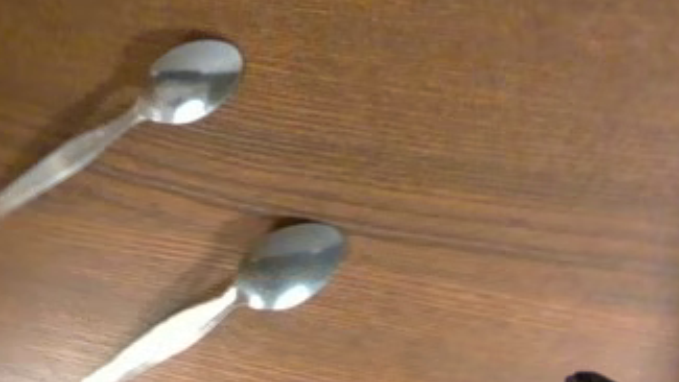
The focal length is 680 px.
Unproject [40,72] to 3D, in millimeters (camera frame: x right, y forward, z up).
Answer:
(-123, 263, 49)

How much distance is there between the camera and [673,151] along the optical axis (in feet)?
0.83

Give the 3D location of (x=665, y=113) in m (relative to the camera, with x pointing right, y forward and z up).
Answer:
(0.110, 0.250, 0.027)

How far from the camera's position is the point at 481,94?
25.3cm

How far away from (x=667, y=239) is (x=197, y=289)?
17.5 centimetres

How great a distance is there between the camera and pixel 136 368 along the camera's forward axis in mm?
282

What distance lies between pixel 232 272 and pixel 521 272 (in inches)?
4.30

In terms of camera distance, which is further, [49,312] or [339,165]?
[49,312]

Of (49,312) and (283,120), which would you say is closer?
(283,120)

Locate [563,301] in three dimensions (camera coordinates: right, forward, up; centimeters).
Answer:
(8.1, 26.4, -4.1)

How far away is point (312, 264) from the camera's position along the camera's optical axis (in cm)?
26.0

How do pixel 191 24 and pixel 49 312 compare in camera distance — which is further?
pixel 49 312

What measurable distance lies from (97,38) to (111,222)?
0.247 feet

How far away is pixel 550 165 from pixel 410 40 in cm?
6.7

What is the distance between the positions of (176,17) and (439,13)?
0.323 feet

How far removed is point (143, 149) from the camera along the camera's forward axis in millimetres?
265

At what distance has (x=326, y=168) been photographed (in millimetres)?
261

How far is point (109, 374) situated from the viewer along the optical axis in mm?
284

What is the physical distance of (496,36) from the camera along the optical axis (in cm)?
24.9

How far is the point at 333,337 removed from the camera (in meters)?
0.27

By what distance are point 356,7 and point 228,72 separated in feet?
0.17
